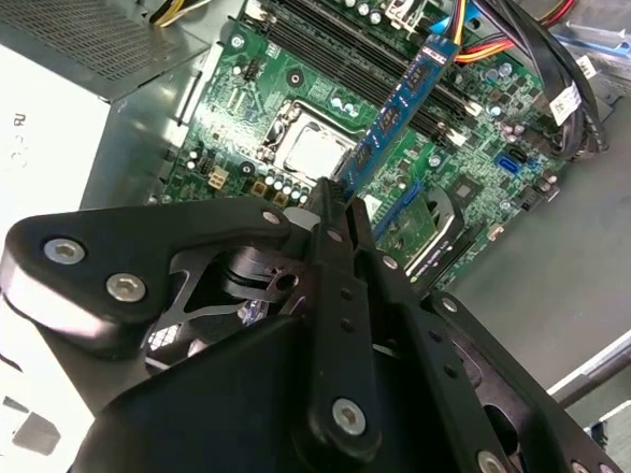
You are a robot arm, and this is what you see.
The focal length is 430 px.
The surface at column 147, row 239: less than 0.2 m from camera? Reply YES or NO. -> YES
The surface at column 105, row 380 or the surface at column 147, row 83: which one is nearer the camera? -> The surface at column 105, row 380
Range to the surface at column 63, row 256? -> 0.072 m
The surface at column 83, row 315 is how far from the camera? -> 0.067 m
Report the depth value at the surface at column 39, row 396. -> 0.075 m
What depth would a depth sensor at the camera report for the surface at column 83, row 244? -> 0.076 m
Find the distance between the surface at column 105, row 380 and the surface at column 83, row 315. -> 0.011 m
